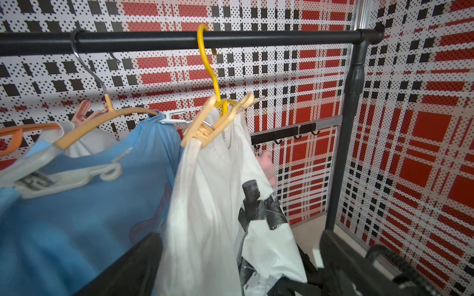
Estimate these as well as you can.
From the hand's current position, the white t-shirt seen at column 97, row 140 is to the left.
The distance between the lens and the white t-shirt seen at column 97, row 140 is 0.313 metres.
